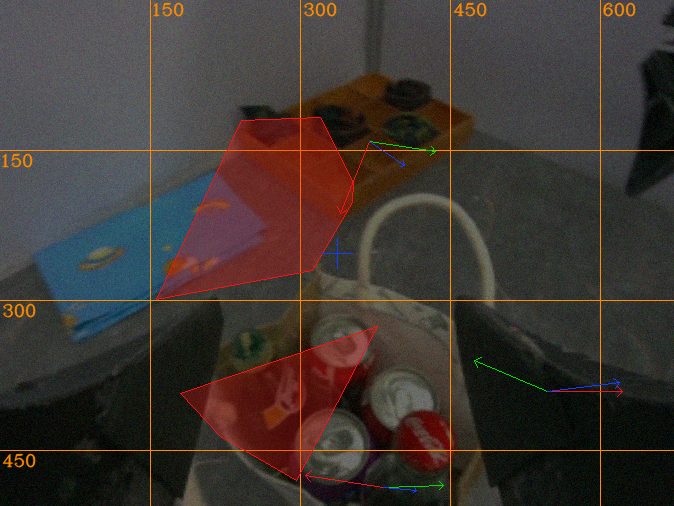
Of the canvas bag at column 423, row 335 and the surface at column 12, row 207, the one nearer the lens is the canvas bag at column 423, row 335.
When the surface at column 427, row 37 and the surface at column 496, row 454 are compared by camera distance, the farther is the surface at column 427, row 37.
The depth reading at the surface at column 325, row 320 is 14.6in.
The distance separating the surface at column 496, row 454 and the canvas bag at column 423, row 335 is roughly 10.0in.
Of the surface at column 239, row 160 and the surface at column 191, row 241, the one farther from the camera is the surface at column 239, row 160.
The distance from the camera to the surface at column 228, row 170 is 28.4in.
